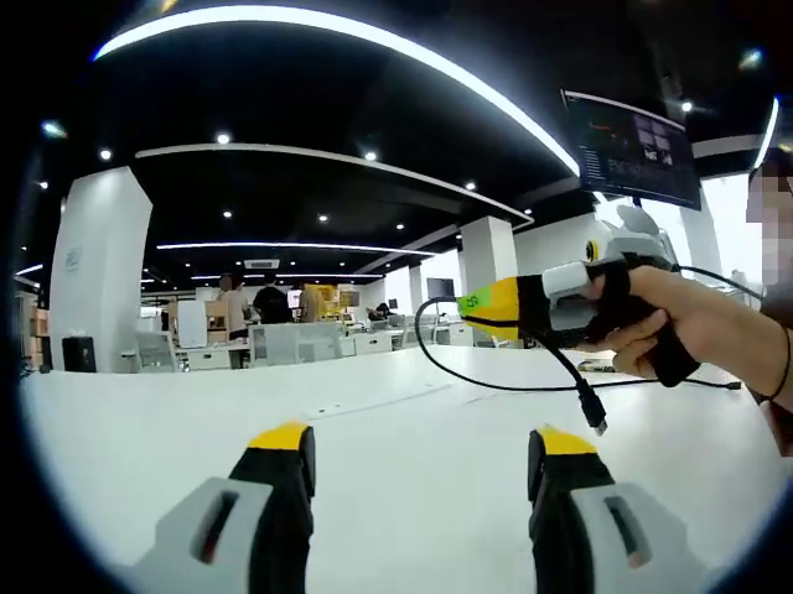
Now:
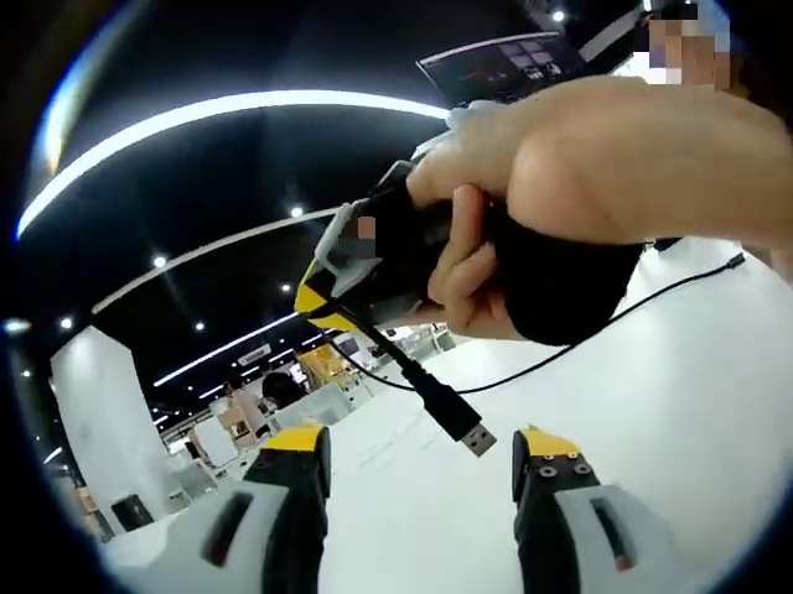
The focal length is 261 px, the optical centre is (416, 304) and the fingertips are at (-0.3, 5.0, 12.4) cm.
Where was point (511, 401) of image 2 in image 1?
[525, 407]
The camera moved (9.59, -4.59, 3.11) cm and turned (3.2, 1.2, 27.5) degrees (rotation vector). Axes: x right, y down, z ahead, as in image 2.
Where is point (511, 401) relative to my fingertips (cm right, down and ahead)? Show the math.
Same point in image 1: (525, 407)
Lens distortion: too large to triangulate
Depth ≈ 31.0 cm
Right of the camera ≈ 12.4 cm
Down from the camera ≈ 12.7 cm
From the fingertips = (right, down, depth) − fingertips = (12.4, 12.7, 31.0) − (-0.3, 5.0, 12.4) = (12.7, 7.7, 18.6) cm
If I closed now, would that point be between the fingertips? no
